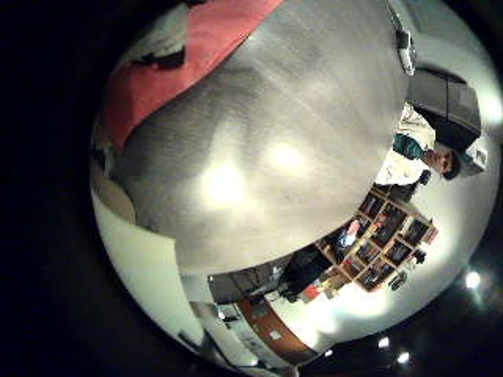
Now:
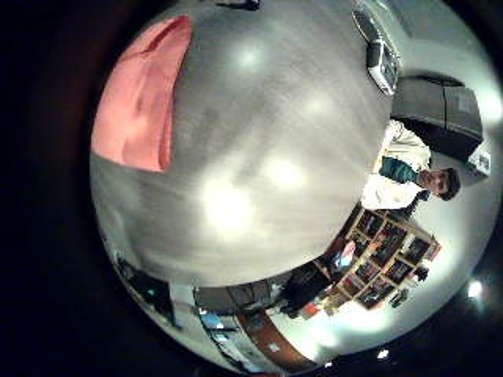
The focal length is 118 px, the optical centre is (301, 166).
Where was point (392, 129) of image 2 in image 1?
[404, 109]
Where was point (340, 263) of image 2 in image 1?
[345, 241]
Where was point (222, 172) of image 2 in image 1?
[326, 79]
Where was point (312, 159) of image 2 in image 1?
[373, 103]
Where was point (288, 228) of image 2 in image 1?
[347, 173]
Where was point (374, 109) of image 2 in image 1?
[400, 83]
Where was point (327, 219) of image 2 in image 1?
[367, 174]
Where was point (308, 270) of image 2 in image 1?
[311, 251]
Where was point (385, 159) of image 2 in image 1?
[397, 135]
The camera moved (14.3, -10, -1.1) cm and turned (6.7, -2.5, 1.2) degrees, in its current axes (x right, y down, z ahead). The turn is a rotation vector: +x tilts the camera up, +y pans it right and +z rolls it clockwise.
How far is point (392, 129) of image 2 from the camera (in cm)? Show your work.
Same point in image 1: (404, 109)
Lens distortion: too large to triangulate
Depth ≈ 61.6 cm
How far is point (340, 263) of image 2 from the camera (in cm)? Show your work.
Same point in image 1: (345, 241)
Lens distortion: too large to triangulate
Depth ≈ 108.0 cm
